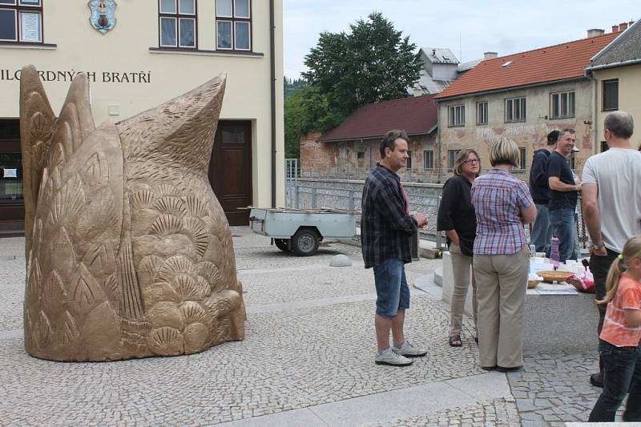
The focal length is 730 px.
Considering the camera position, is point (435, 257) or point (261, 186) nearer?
point (435, 257)

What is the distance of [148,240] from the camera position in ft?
20.5

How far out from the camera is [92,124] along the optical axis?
6641 millimetres

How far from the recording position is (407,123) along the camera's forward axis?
49.0 m

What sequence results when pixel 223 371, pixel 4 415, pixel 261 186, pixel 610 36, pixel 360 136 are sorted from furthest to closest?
1. pixel 360 136
2. pixel 610 36
3. pixel 261 186
4. pixel 223 371
5. pixel 4 415

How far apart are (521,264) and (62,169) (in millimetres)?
4025

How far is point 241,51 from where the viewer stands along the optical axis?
60.1ft

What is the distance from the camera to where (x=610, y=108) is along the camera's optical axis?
33406mm

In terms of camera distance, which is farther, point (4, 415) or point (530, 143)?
point (530, 143)

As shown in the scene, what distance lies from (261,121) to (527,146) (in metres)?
23.4

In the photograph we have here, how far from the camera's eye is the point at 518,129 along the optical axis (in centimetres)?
3875

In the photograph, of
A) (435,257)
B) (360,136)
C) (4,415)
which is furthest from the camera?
(360,136)

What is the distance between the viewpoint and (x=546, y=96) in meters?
36.9

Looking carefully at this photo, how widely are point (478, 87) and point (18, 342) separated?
123 feet

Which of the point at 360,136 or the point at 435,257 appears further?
the point at 360,136

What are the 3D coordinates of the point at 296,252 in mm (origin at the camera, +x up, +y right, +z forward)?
(-765, -476, 14164)

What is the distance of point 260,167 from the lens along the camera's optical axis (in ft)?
61.5

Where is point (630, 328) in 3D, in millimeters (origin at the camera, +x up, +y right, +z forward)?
(-658, 1767, 4145)

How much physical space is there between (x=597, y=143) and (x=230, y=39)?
21.8m

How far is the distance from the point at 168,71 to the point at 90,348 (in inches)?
493

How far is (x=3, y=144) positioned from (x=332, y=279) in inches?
413

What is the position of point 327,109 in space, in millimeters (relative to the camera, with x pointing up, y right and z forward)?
(8867, 580, 61844)

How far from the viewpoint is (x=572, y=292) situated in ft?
21.1
